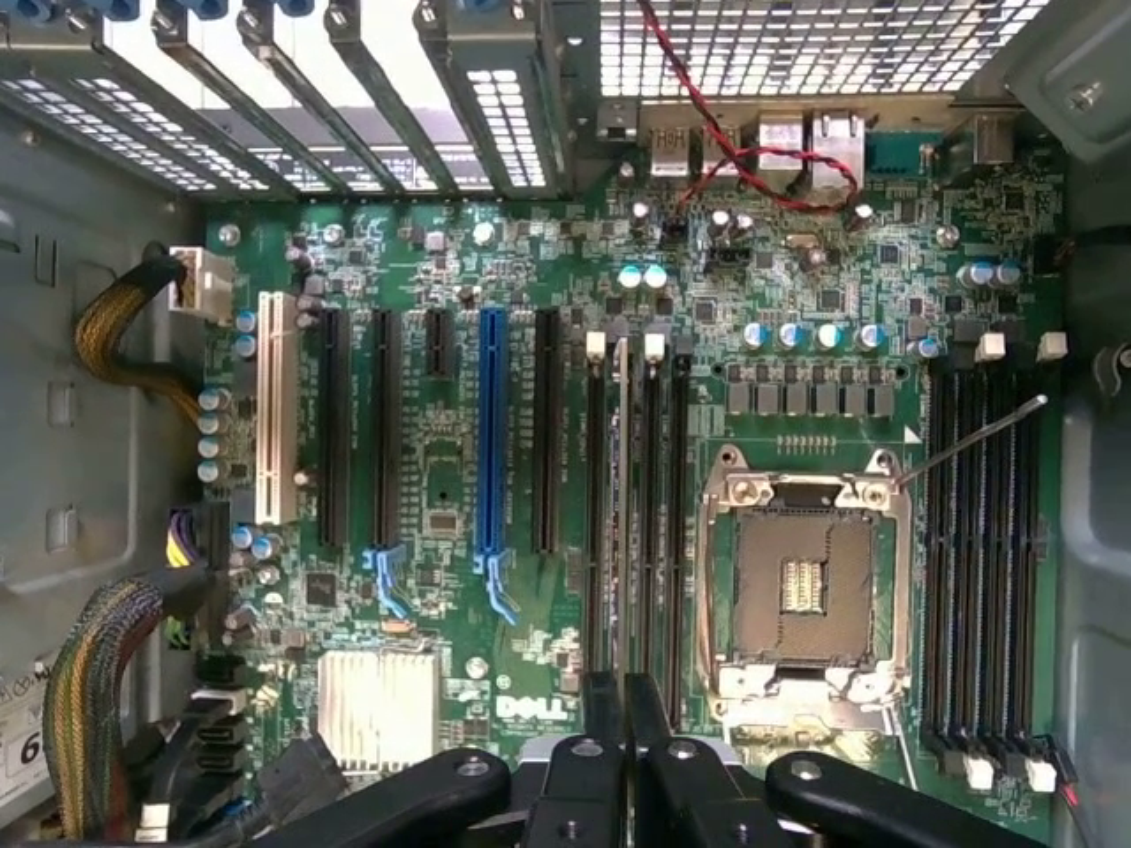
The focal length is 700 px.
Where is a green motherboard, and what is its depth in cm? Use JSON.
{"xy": [426, 513], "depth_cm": 26.7}
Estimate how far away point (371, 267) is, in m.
0.27
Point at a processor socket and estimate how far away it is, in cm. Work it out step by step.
Location: (804, 585)
Edge pixels: (801, 714), (804, 473)
Size in pixels = sqrt((804 - 801)**2 + (714 - 473)**2) = 241 px
True size ~ 8.7 cm
Depth = focal length * true size / size in pixels = 700 * 8.7 / 241 = 25.3 cm
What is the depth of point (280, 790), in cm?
21.6
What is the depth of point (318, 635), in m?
0.27
